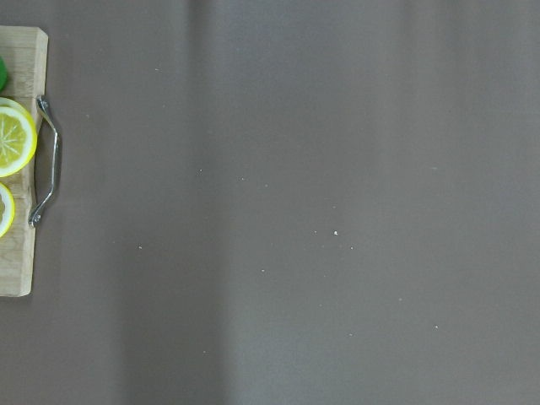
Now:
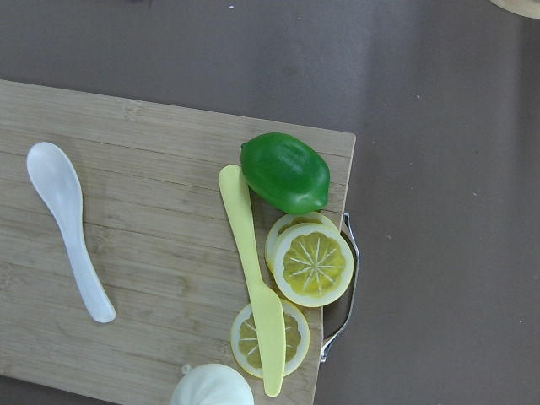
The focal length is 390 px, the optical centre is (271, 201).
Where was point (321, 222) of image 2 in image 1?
[8, 105]
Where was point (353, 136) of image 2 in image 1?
[38, 29]
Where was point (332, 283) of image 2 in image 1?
[17, 154]
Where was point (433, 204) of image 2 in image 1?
[122, 82]
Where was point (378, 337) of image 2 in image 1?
[85, 200]
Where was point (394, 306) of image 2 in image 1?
[96, 173]
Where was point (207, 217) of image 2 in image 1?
out of view
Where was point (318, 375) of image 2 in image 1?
[37, 239]
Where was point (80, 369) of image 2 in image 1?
out of view
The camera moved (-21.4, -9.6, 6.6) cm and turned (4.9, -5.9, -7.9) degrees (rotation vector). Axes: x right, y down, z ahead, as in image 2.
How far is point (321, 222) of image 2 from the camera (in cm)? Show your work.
Match in image 1: (8, 105)
Lens distortion: small
With the camera's turn undone = (8, 105) rotated by (-4.9, 5.9, 7.9) degrees = (79, 114)
Parallax in x = 79 - 321 = -242 px
Pixels from centre = 79 - 271 = -192 px
Depth = (focal length * move right - pixels from centre * move ahead) / parallax = (390 * (-21.4) - (-192) * 6.6) / (-242) = (-8346 - (-1267.2)) / (-242) = -7078.8 / (-242) = 29.3 cm
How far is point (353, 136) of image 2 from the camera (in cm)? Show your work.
Match in image 1: (38, 29)
Lens distortion: small
With the camera's turn undone = (38, 29) rotated by (-4.9, 5.9, 7.9) degrees = (117, 50)
Parallax in x = 117 - 353 = -236 px
Pixels from centre = 117 - 271 = -154 px
Depth = (focal length * move right - pixels from centre * move ahead) / parallax = (390 * (-21.4) - (-154) * 6.6) / (-236) = (-8346 - (-1016.4)) / (-236) = -7329.6 / (-236) = 31.1 cm
